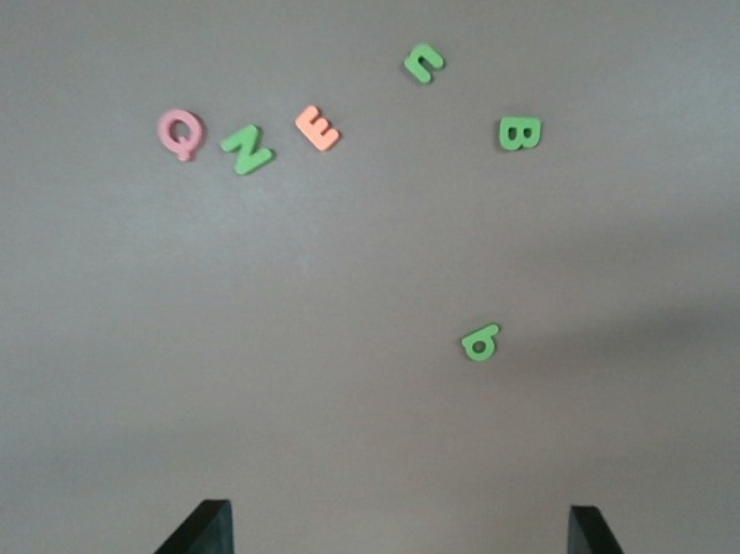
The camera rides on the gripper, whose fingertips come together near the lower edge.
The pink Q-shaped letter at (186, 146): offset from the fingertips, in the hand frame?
left 19.4 cm, up 17.5 cm and forward 31.3 cm
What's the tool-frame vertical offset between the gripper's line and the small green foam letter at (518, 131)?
up 18.5 cm
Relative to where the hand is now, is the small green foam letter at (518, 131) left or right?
right
